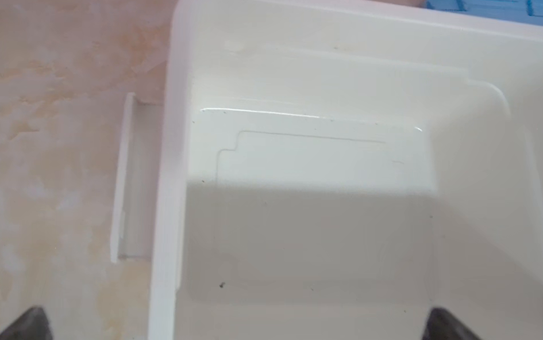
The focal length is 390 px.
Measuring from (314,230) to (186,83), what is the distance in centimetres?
23.4

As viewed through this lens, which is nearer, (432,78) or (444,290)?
(432,78)

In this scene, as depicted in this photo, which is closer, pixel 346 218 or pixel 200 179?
pixel 200 179

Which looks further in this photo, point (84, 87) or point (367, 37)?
point (84, 87)

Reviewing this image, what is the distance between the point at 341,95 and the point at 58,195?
282 mm

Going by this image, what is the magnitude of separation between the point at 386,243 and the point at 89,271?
0.293 metres

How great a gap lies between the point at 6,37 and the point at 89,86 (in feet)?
0.310

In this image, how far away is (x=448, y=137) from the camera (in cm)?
43.8

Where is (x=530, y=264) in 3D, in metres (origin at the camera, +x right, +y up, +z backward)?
(0.210, -0.068, -0.355)

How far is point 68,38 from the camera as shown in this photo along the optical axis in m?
0.365

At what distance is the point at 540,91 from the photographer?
1.126ft

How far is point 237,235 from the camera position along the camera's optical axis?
15.16 inches

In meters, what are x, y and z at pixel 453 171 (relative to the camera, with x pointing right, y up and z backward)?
(0.190, 0.003, -0.436)

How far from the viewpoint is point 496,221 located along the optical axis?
1.264 ft

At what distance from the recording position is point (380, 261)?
0.425 metres

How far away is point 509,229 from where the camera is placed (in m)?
0.373

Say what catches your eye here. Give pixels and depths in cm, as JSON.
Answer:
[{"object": "bin", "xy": [168, 183], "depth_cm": 20.6}]

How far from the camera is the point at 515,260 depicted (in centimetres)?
36.9
